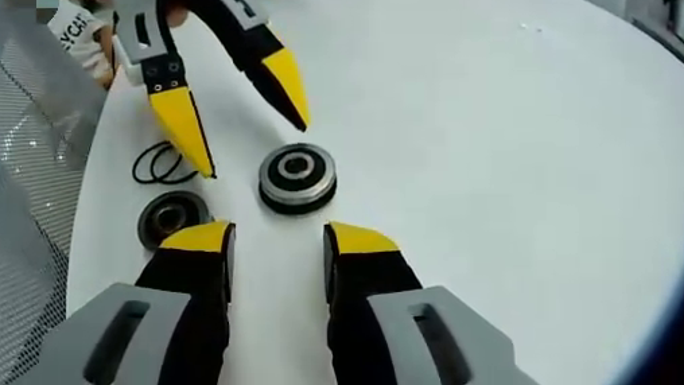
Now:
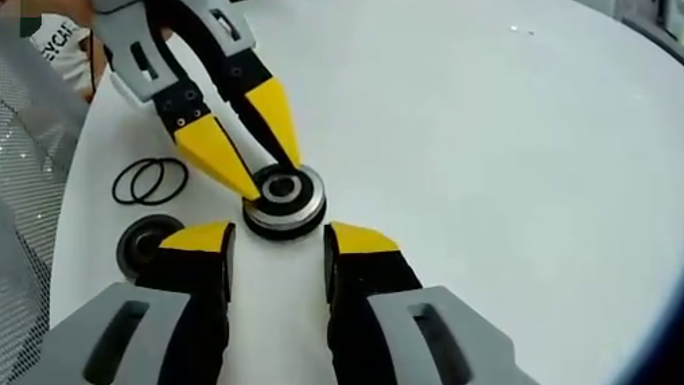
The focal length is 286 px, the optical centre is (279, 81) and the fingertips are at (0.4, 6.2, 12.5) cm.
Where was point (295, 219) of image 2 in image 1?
[307, 194]
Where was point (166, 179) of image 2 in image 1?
[185, 160]
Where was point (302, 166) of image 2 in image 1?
[315, 146]
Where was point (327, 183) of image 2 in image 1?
[337, 164]
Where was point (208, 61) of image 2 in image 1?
[225, 36]
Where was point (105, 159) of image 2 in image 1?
[126, 139]
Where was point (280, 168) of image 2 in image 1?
[295, 148]
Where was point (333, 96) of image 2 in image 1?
[345, 84]
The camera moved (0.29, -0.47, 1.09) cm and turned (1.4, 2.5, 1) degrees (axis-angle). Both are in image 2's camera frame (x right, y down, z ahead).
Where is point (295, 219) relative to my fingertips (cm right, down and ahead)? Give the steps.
In image 1: (307, 194)
Lens distortion: too large to triangulate
Depth ≈ 12.0 cm
Right of the camera ≈ 0.7 cm
Down from the camera ≈ 6.3 cm
Offset = (right, down, depth) - fingertips = (0.7, 6.3, 12.0) - (0.4, 6.2, 12.5) = (0.3, 0.1, -0.5) cm
If I closed now, would that point be between the fingertips? yes
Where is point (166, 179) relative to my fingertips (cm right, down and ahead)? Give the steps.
In image 1: (185, 160)
Lens distortion: too large to triangulate
Depth ≈ 17.4 cm
Right of the camera ≈ -7.6 cm
Down from the camera ≈ 6.6 cm
Offset = (right, down, depth) - fingertips = (-7.6, 6.6, 17.4) - (0.4, 6.2, 12.5) = (-8.0, 0.4, 4.9) cm
If I closed now, would that point be between the fingertips? no
